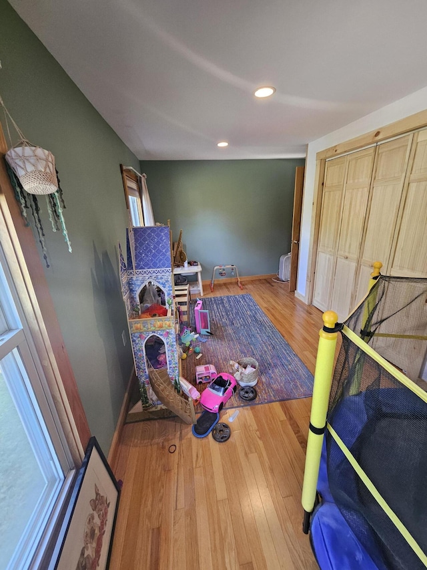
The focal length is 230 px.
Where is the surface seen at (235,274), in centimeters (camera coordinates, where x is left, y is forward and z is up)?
(-47, 495, 22)

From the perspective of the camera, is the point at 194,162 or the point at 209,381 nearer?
the point at 209,381

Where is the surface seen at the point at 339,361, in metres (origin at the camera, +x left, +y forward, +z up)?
(-0.54, 0.99, -0.33)

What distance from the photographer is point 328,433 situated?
1.02 metres

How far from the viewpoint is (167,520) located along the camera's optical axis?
1.23m

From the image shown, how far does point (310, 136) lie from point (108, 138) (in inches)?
95.8

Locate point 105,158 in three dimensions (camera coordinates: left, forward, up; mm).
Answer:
(965, 2047, 1128)

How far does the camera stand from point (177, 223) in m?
4.48

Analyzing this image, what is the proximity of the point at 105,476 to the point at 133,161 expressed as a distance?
364cm

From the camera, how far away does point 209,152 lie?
3566 millimetres

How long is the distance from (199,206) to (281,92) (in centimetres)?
291

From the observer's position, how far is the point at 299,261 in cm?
398

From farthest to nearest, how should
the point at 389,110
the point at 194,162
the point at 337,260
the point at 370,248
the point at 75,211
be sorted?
1. the point at 194,162
2. the point at 337,260
3. the point at 370,248
4. the point at 389,110
5. the point at 75,211

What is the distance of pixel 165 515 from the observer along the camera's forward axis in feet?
4.09

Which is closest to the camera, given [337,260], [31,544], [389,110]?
[31,544]

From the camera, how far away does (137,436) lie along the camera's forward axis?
1.68m

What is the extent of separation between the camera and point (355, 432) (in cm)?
90

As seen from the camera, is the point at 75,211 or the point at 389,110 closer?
the point at 75,211

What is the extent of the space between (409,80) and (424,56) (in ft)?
1.10

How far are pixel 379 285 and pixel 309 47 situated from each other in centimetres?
136

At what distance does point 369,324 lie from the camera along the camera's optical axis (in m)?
1.40

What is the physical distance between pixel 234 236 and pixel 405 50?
3537 mm

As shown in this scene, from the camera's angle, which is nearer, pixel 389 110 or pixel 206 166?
pixel 389 110
